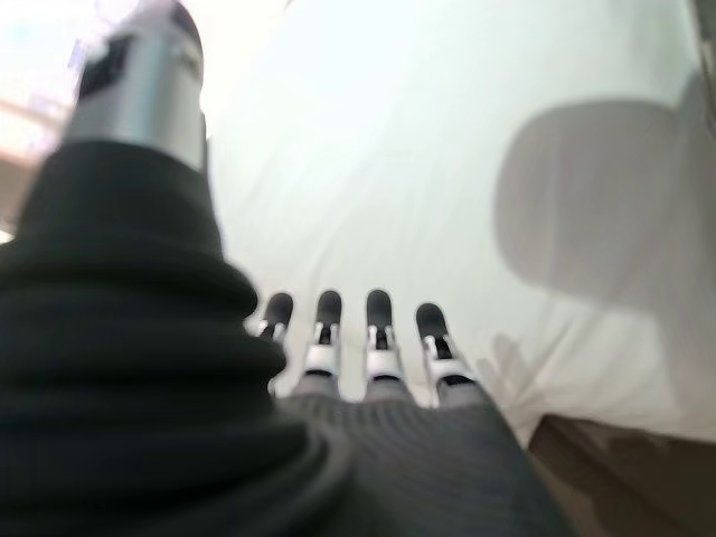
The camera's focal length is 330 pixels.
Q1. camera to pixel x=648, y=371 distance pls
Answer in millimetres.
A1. 250 millimetres.

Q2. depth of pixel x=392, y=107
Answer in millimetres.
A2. 388 millimetres.

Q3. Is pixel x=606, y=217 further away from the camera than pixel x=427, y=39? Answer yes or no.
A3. No.

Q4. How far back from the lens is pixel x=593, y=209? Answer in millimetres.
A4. 256 millimetres.

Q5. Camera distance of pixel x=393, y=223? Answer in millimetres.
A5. 368 millimetres.

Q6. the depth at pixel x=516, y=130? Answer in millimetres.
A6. 288 millimetres.

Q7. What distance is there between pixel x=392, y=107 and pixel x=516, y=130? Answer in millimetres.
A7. 151 millimetres.

